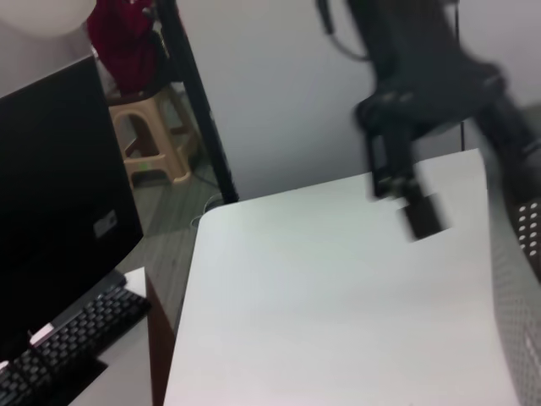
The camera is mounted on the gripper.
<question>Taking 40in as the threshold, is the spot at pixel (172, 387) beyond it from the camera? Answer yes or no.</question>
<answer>No</answer>
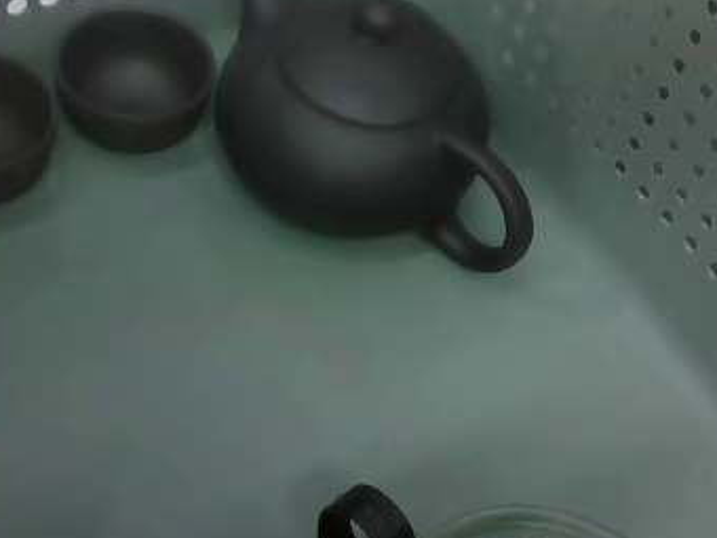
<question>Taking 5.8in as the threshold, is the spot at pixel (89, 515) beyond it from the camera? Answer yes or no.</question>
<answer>Yes</answer>
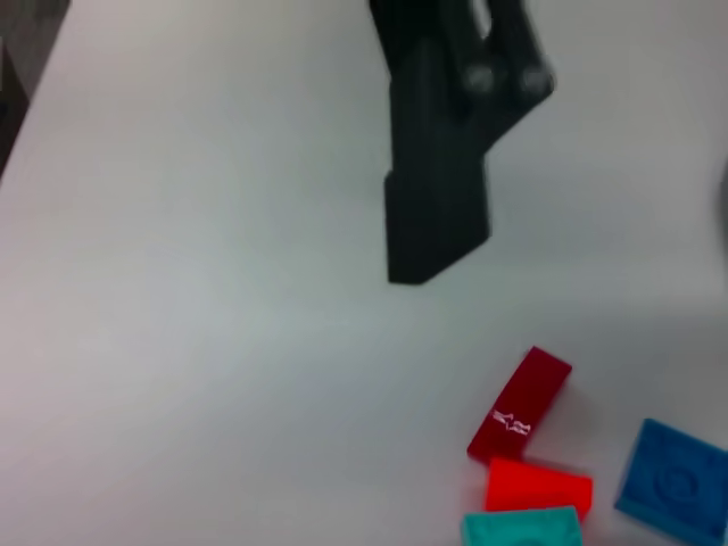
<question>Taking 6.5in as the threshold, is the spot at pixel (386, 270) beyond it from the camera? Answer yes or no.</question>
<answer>Yes</answer>
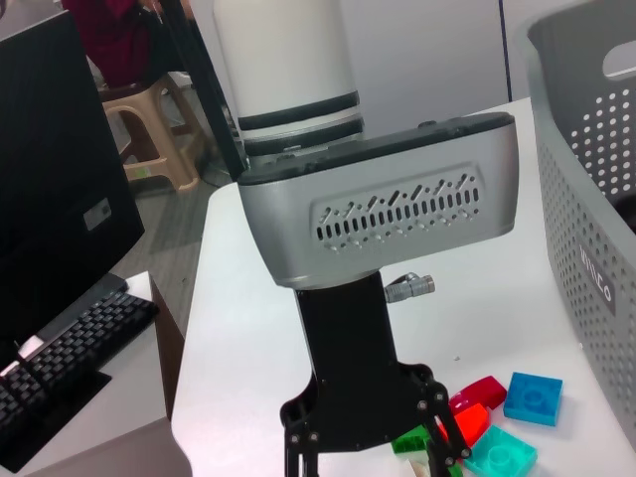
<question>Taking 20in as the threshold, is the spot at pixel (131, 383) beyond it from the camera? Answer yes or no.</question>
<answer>Yes</answer>
